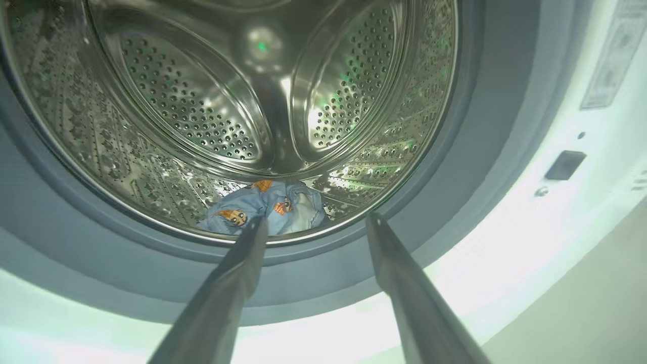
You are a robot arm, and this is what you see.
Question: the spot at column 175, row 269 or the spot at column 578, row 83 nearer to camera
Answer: The spot at column 578, row 83.

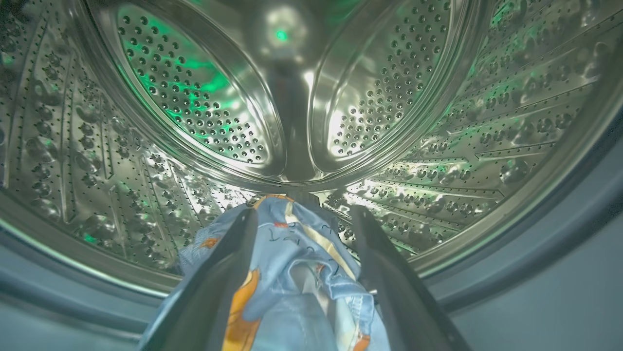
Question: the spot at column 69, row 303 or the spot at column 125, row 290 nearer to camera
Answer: The spot at column 69, row 303.

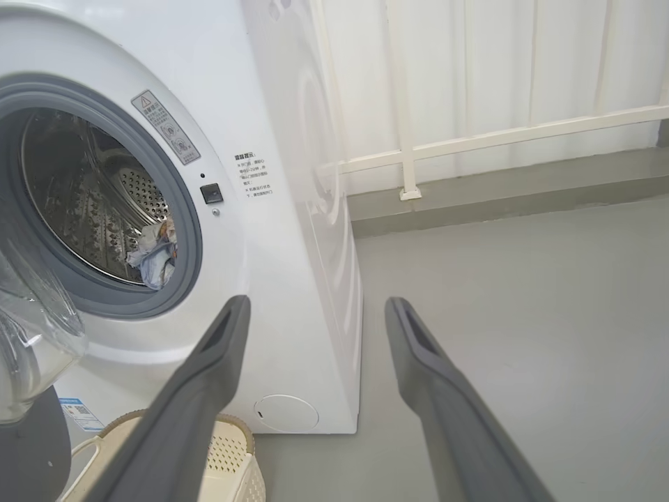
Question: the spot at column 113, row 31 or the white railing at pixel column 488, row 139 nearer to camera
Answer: The spot at column 113, row 31.

